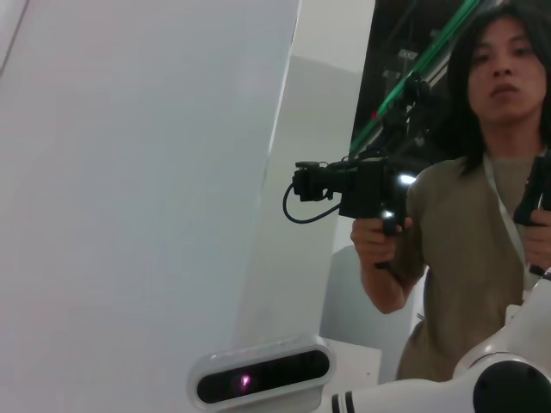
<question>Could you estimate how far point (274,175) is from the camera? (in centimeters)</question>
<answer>179.7 centimeters</answer>
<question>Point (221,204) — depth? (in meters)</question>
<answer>0.729 meters</answer>
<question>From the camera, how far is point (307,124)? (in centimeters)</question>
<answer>186.3 centimeters</answer>
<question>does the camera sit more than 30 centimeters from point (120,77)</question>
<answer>yes</answer>
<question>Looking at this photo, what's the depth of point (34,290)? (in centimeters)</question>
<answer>66.2 centimeters</answer>
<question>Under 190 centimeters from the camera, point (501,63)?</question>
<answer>yes</answer>
